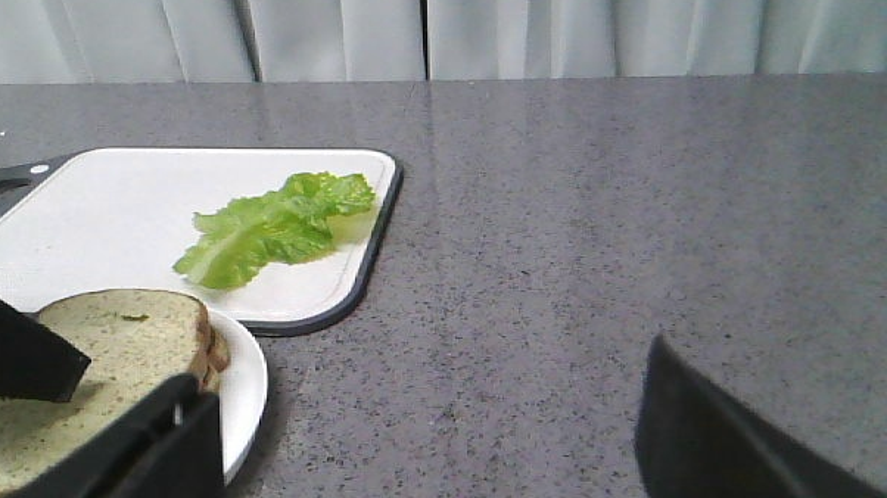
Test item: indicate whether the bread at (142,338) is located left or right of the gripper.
Left, I think.
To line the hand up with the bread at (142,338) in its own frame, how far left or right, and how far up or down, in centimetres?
Go 14.7cm left and 12.1cm down.
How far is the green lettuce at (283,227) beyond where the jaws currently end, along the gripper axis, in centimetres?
Still 37.5cm.
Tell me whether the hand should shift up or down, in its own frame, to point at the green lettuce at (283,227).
Move the gripper down.
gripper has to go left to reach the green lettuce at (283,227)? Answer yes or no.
yes
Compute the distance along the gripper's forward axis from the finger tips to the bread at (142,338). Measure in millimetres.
About 240mm, forward only.
